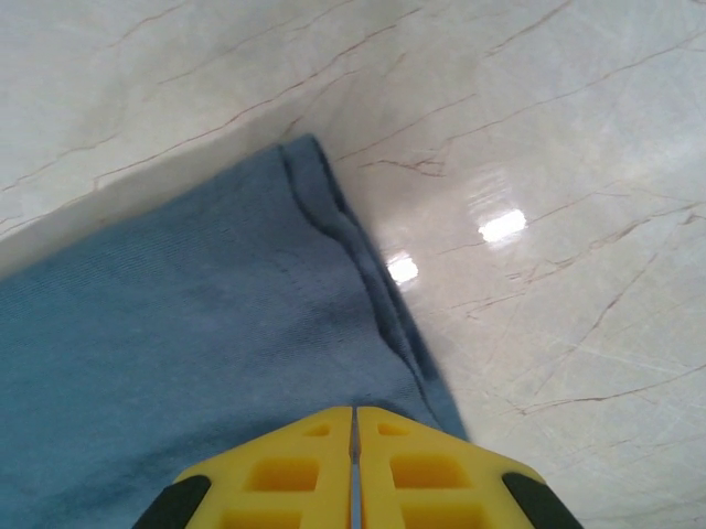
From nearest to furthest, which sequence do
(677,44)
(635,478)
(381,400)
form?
(677,44) → (381,400) → (635,478)

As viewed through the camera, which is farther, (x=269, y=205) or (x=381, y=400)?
(x=381, y=400)

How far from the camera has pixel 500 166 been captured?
11.6 cm

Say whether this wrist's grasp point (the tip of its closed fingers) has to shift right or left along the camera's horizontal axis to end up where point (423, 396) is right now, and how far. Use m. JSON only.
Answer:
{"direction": "right", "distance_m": 0.023}

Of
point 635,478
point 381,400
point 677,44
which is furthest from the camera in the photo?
point 635,478

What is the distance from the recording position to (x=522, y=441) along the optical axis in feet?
0.55

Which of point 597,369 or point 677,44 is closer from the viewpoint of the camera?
point 677,44

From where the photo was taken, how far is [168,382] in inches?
5.30

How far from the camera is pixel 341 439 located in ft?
0.24

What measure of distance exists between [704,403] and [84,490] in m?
0.24

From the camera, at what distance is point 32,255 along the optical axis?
124 mm

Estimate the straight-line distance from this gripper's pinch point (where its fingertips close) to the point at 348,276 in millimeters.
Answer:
41

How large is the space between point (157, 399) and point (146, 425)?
15mm

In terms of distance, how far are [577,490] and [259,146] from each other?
0.622 ft

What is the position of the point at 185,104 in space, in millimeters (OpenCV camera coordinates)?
(-40, -40, 106)

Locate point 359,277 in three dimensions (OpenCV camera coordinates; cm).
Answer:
(0.3, 0.3, 11.8)

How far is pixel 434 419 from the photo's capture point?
0.15m

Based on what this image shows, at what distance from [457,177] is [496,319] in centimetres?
5.0

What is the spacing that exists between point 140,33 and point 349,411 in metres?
0.10

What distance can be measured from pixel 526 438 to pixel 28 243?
0.596 ft

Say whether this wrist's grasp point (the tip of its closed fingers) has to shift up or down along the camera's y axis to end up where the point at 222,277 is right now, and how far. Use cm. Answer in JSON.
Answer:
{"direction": "up", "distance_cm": 3.2}

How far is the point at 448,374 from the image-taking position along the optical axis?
150 mm

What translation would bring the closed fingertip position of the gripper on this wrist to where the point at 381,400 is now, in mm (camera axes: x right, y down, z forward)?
(9, 7, 41)

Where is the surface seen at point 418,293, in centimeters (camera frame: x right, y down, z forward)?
(2.2, 0.9, 13.4)

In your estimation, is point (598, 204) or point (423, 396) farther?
point (423, 396)

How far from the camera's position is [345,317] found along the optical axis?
12.3 cm

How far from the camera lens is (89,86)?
0.10m
